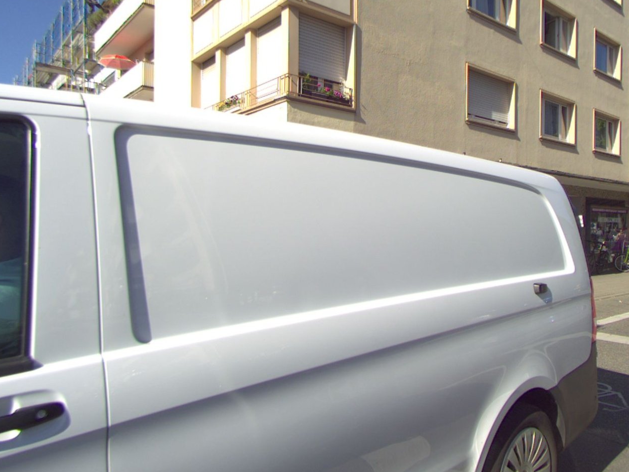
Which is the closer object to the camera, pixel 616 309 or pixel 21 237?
pixel 21 237

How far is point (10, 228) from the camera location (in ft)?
4.75

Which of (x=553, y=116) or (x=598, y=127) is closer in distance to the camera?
(x=553, y=116)

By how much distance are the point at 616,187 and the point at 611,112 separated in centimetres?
265

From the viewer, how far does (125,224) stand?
133cm

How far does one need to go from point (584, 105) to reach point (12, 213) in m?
18.3

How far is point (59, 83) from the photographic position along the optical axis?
1.23m

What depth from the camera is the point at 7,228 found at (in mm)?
1435

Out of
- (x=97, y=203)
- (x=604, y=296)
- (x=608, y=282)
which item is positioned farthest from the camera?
(x=608, y=282)

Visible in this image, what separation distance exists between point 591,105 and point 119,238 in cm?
1861

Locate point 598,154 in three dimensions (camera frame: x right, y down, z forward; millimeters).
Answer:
(9988, -2747, 16942)

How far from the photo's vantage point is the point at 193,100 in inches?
53.1

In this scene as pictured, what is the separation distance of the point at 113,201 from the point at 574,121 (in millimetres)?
17559

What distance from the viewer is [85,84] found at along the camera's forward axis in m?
1.29

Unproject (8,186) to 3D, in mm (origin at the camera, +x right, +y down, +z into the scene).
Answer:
(-847, -134, 1432)

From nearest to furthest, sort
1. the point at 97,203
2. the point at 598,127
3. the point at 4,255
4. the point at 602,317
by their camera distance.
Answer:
the point at 97,203 → the point at 4,255 → the point at 602,317 → the point at 598,127

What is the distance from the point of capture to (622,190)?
59.7ft

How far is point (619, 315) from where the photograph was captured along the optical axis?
8640 mm

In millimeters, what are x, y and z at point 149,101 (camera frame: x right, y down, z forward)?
(-411, -326, 1269)

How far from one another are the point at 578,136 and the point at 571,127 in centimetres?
38

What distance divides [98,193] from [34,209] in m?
0.17

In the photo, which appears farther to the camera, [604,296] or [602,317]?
[604,296]

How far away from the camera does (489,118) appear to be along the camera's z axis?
523 inches
